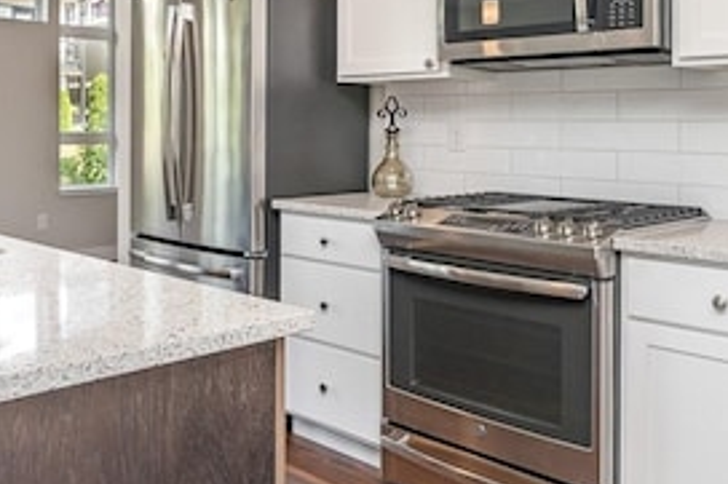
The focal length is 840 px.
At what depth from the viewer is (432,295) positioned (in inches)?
107

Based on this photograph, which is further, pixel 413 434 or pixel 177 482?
pixel 413 434

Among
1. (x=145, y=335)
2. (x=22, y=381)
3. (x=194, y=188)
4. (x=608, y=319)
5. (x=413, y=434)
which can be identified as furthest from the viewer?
(x=194, y=188)

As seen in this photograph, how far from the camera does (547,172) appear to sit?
318 cm

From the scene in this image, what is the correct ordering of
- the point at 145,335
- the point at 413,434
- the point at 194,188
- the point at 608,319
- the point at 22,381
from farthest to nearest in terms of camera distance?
the point at 194,188 → the point at 413,434 → the point at 608,319 → the point at 145,335 → the point at 22,381

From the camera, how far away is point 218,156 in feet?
10.7

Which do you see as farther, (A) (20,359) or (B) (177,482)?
(B) (177,482)

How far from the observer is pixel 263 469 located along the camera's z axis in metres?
1.33

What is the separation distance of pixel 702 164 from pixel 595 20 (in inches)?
23.7

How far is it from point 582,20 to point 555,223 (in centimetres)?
62

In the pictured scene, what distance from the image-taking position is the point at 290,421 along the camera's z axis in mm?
3436

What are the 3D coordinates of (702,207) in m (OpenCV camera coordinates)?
(1.03, -0.13, 2.83)

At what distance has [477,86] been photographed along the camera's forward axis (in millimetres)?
3332

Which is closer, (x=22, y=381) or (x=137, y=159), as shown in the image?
(x=22, y=381)

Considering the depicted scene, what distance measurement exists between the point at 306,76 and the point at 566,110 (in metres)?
0.98

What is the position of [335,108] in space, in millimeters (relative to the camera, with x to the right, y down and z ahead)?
(-121, -560, 3491)

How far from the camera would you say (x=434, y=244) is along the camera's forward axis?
8.80 feet

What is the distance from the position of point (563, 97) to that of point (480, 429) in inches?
47.5

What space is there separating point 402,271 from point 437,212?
0.22m

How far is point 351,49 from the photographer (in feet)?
10.9

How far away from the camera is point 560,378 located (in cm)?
247

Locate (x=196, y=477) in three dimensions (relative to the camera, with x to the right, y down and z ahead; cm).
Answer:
(-24, 33, 123)

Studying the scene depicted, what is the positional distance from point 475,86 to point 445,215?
2.80 ft
